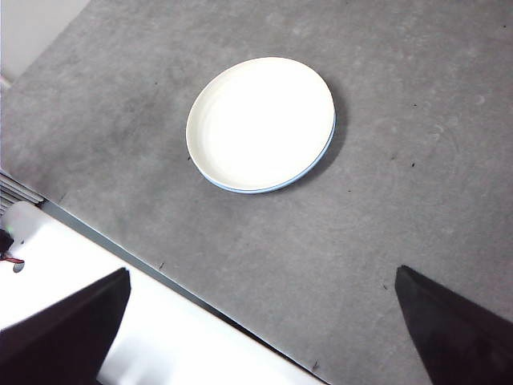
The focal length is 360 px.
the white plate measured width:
200mm
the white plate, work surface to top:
30mm
